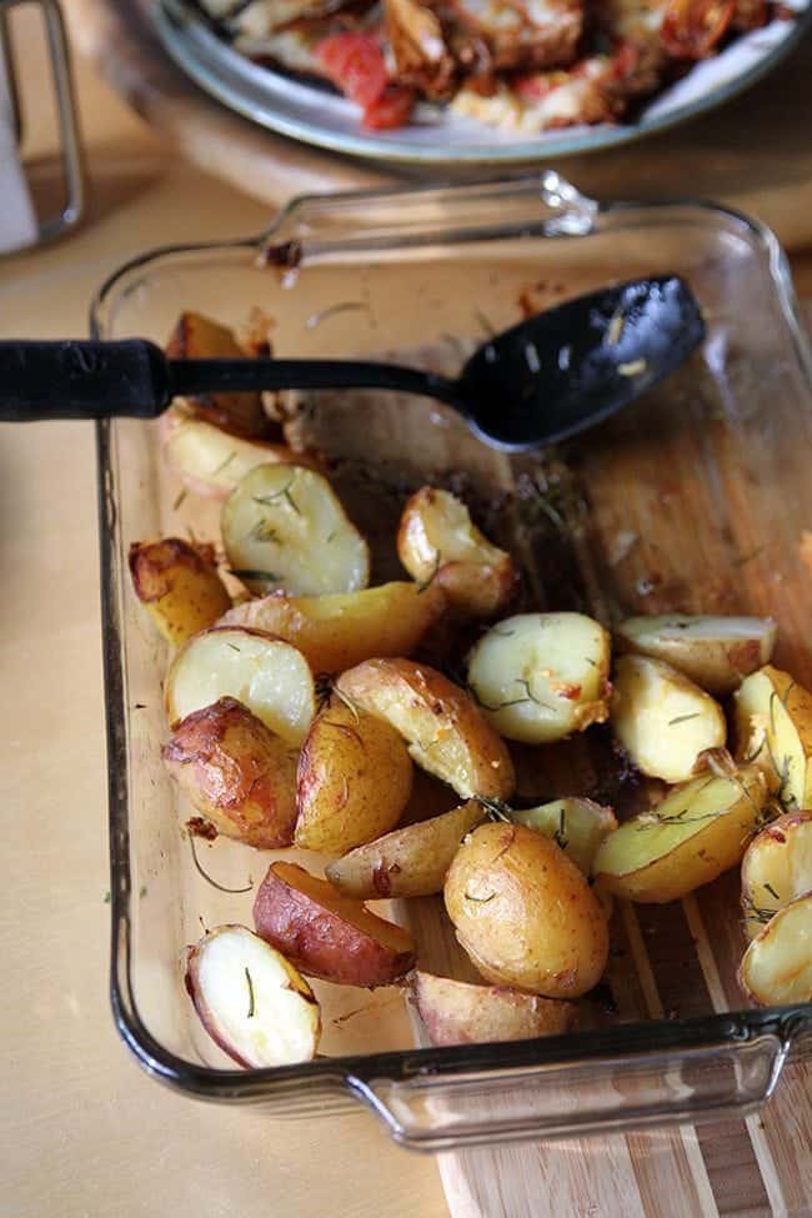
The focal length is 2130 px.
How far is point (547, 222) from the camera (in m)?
0.839
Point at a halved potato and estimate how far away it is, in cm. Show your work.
Pixel: (347, 622)
Opposite edges: (222, 622), (442, 612)
Size in the image = √((442 − 222)² + (622 − 612)²) = 220 px
True size ≈ 7.2 cm
Distance = focal length × true size / size in the image = 2130 × 7.2 / 220 = 69.7 cm
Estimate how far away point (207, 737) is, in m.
0.648
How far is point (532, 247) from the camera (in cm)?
84.3
